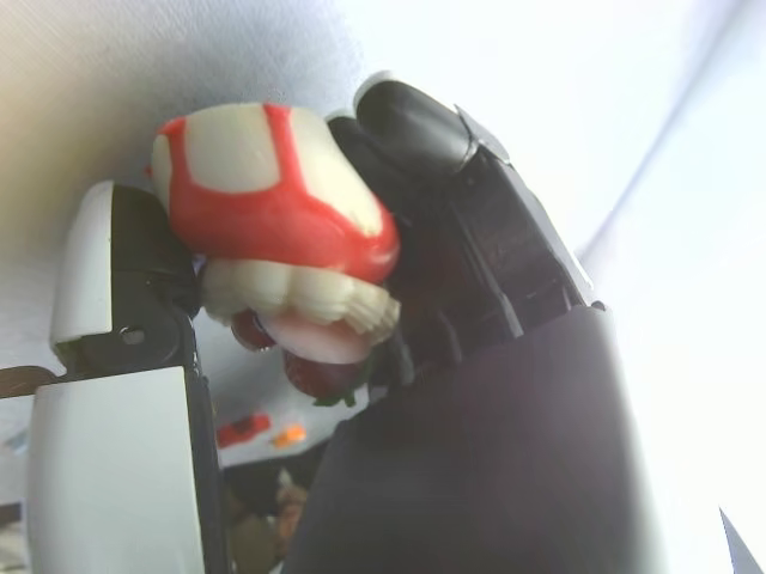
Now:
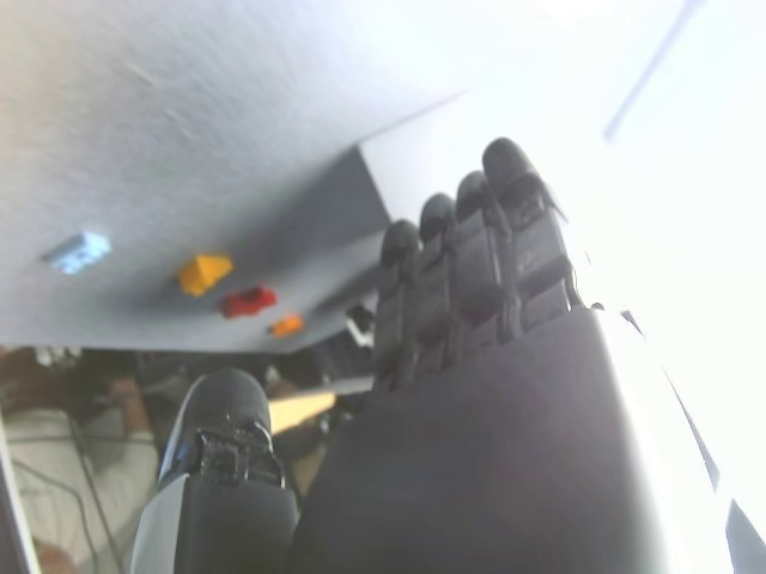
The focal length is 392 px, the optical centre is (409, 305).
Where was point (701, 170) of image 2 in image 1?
[704, 276]
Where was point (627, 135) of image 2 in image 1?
[620, 239]
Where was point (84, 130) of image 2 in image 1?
[25, 351]
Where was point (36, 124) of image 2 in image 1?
out of view
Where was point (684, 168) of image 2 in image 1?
[684, 272]
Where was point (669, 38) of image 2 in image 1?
[649, 156]
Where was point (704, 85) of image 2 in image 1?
[693, 198]
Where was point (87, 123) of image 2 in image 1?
[27, 346]
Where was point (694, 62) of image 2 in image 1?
[679, 177]
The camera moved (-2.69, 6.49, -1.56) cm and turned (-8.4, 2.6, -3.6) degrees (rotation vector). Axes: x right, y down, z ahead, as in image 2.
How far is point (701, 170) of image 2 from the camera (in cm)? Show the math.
In image 1: (704, 276)
Lens distortion: small
Corrected for the turn = (704, 276) rotated by (8.4, -2.6, 3.6) degrees = (685, 237)
Parallax in y = 237 - 170 = 67 px
Pixels from centre = 237 - 305 = -68 px
Depth = (focal length · move down - pixels from centre · move ahead) / parallax = (392 · 6.49 - (-68) · (-1.56)) / 67 = (2544.08 - 106.08) / 67 = 2438 / 67 = 36.4 cm
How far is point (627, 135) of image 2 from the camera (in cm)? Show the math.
In image 1: (620, 239)
Lens distortion: small
Corrected for the turn = (620, 239) rotated by (8.4, -2.6, 3.6) degrees = (610, 194)
Parallax in y = 194 - 135 = 59 px
Pixels from centre = 194 - 305 = -111 px
Depth = (focal length · move down - pixels from centre · move ahead) / parallax = (392 · 6.49 - (-111) · (-1.56)) / 59 = (2544.08 - 173.16) / 59 = 2370.92 / 59 = 40.2 cm
